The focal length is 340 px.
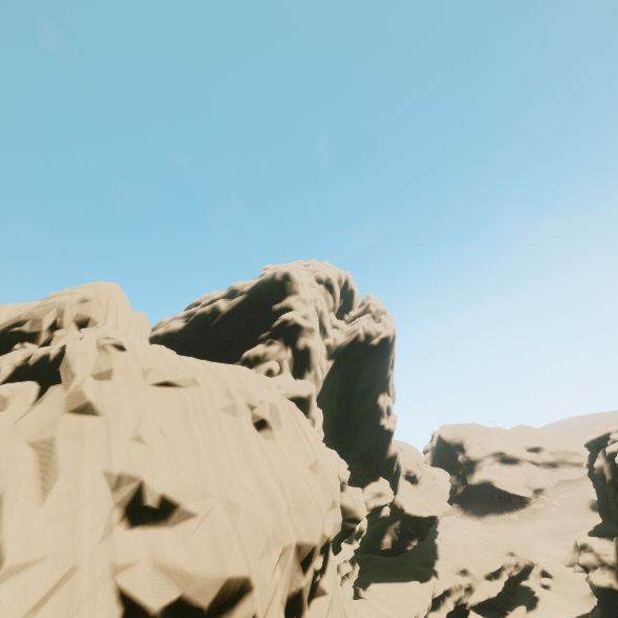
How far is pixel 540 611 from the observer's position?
40.7 m

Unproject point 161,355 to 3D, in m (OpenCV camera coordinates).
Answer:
(-6.48, 2.09, 14.75)

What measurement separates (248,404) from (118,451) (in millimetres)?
5859

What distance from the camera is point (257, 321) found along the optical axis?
106 feet

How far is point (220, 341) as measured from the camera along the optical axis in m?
31.2

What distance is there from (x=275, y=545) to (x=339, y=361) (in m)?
28.0

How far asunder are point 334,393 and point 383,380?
33.5 feet

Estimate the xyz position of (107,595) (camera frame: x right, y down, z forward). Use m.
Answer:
(-4.66, 6.65, 7.59)

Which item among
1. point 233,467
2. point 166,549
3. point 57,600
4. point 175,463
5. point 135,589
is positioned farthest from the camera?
point 233,467

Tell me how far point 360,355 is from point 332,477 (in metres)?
24.9

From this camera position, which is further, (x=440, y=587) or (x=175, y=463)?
(x=440, y=587)

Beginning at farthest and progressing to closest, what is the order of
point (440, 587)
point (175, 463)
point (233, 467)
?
point (440, 587) → point (233, 467) → point (175, 463)

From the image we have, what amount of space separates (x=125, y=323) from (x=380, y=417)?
32.4 metres

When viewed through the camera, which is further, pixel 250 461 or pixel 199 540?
pixel 250 461

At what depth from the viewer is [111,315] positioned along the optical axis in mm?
21393

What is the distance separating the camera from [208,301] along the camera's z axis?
34.9 meters

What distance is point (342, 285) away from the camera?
4464 cm

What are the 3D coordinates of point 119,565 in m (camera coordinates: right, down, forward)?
(-4.64, 6.31, 8.05)

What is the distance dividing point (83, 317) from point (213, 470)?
46.9 ft

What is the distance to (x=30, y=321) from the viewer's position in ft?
63.9

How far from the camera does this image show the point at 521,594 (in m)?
43.9

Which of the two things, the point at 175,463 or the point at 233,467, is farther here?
the point at 233,467

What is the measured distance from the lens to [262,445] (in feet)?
44.6
